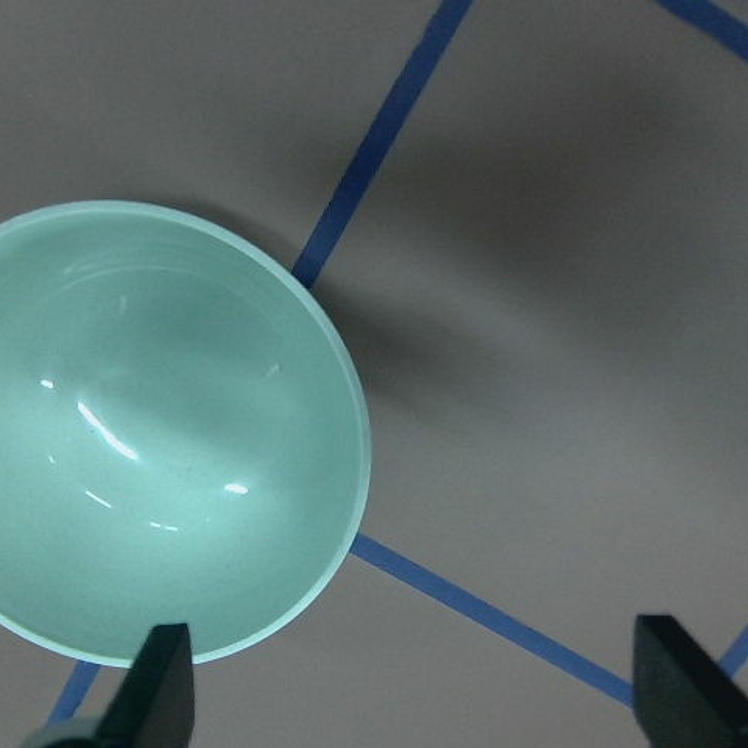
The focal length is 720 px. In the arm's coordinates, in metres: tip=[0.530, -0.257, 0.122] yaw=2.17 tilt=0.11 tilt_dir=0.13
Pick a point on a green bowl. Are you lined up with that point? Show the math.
Green bowl: pixel (127, 440)
Going straight down, the gripper lands at: (400, 460)
Offset right in the picture ≈ -0.101 m
Offset up in the picture ≈ 0.013 m
Picture right, in the arm's axes = (cos(yaw), sin(yaw)) = (cos(2.17), sin(2.17)) = (-0.564, 0.826)
Picture up, in the arm's axes = (-sin(yaw), cos(yaw)) = (-0.826, -0.564)
Move = offset right · picture right + offset up · picture up = -0.101 · (-0.564, 0.826) + 0.013 · (-0.826, -0.564) = (0.046, -0.091) m
Target = tip + move = (0.530, -0.257) + (0.046, -0.091) = (0.576, -0.348) m
Length of the move = √(0.046² + (-0.091)²) = 0.102 m
Lined up (within 0.02 m)? 0.102 ≥ 0.02, so no
